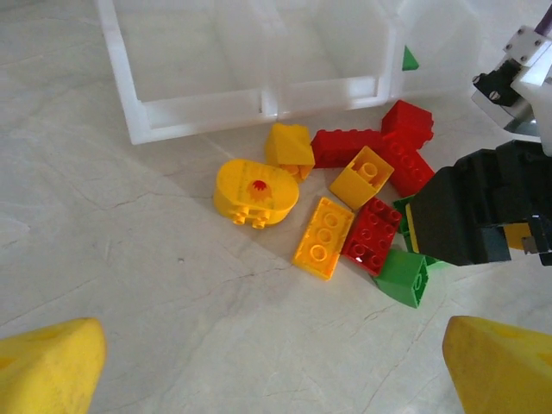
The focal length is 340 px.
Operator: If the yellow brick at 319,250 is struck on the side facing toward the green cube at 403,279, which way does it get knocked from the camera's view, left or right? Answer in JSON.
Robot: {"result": "left"}
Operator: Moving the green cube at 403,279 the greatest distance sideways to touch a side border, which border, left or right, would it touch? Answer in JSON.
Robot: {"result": "left"}
